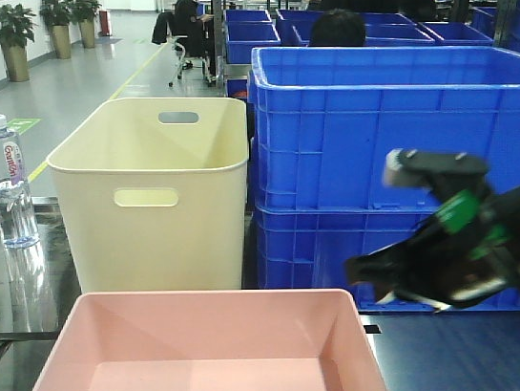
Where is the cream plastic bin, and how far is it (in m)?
(153, 195), 0.948 m
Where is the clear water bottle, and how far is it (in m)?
(4, 156), 0.784 m
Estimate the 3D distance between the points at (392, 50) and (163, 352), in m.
0.629
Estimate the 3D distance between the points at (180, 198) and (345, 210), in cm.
21.2
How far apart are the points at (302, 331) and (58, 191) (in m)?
0.350
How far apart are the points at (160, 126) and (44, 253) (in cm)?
31.4
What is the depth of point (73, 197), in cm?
57.3
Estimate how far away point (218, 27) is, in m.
3.068
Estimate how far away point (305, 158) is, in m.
0.579
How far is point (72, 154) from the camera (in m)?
0.666
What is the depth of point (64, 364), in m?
0.481
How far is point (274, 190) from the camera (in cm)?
60.3
